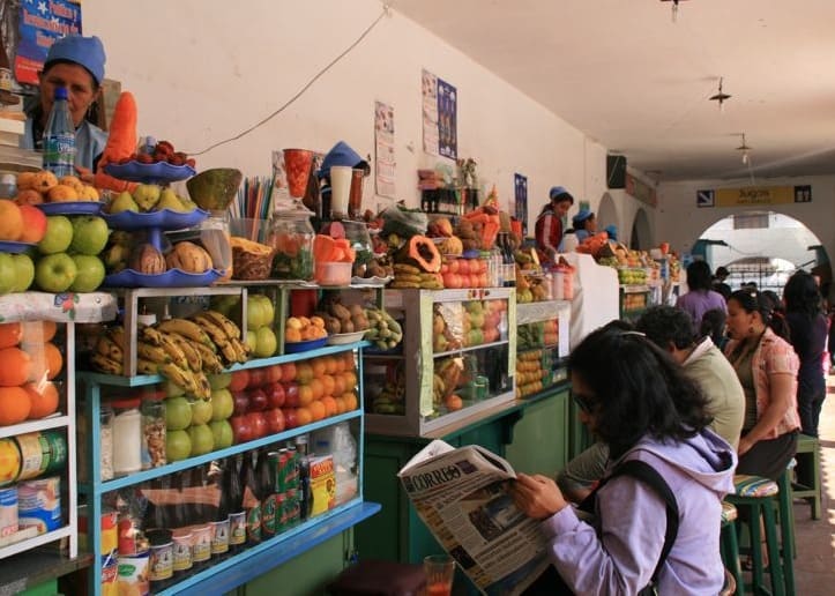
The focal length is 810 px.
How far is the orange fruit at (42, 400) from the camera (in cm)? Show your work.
Edges: (42, 383), (42, 418)
Real span ≈ 7.7 cm
Span in the image = 418 - 383 = 35 px
Distance = focal length * real span / span in the image = 810 * 7.7 / 35 = 178.2 cm
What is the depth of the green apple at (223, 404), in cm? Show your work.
Edges: (222, 389), (222, 419)
Real span ≈ 8.7 cm
Span in the image = 419 - 389 = 30 px
Distance = focal length * real span / span in the image = 810 * 8.7 / 30 = 234.9 cm
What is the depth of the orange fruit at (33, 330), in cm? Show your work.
Edges: (21, 330), (57, 331)
Real span ≈ 7.8 cm
Span in the image = sqrt((57 - 21)^2 + (331 - 330)^2) = 36 px
Distance = focal length * real span / span in the image = 810 * 7.8 / 36 = 175.5 cm
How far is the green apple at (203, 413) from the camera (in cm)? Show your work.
Edges: (200, 399), (200, 425)
Real span ≈ 7.0 cm
Span in the image = 425 - 399 = 26 px
Distance = focal length * real span / span in the image = 810 * 7.0 / 26 = 218.1 cm
